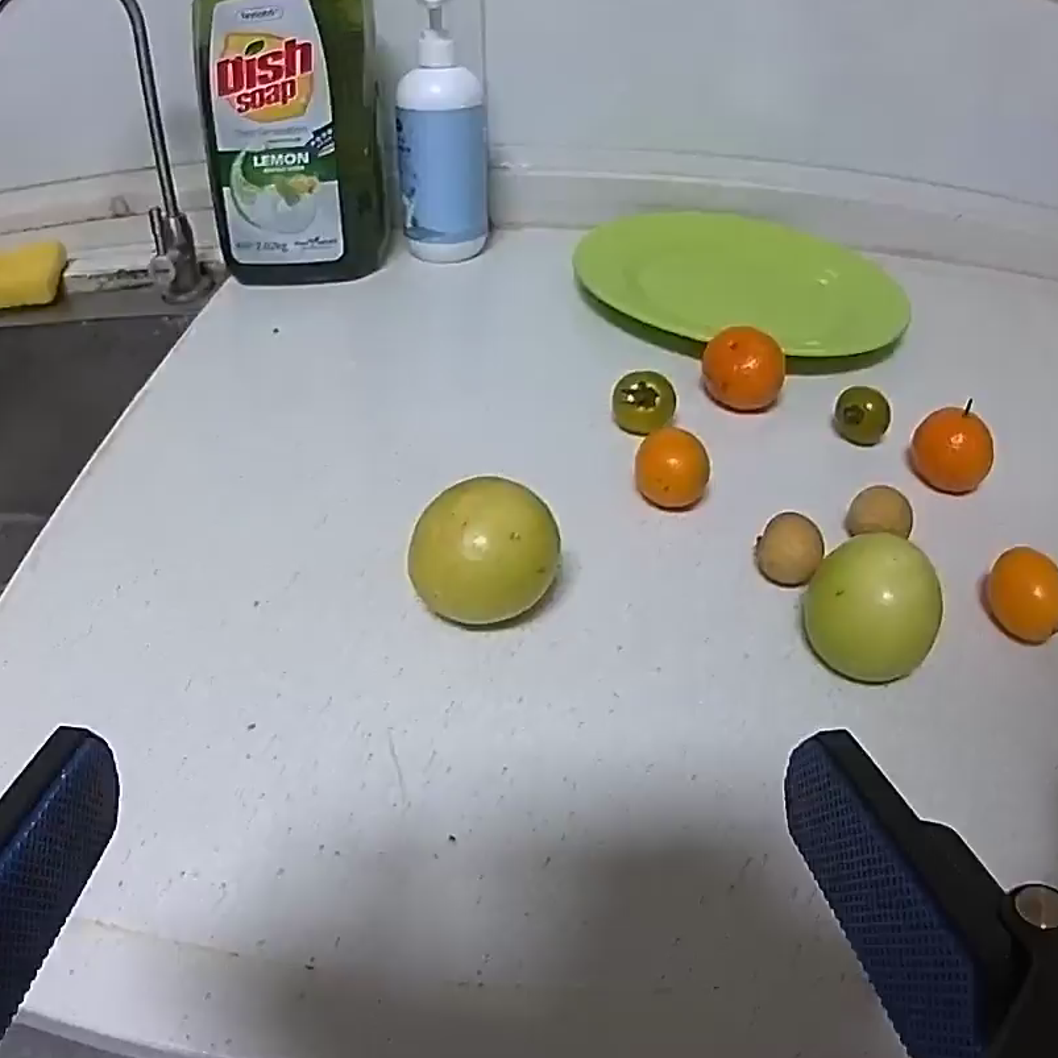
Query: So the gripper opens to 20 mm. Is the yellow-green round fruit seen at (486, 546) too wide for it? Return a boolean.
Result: true
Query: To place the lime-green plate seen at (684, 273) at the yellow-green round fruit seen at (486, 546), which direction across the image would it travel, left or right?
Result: left
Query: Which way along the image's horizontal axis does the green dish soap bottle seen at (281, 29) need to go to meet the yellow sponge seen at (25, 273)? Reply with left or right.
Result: left
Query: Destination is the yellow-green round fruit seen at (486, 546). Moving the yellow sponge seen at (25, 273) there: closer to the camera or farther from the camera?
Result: closer
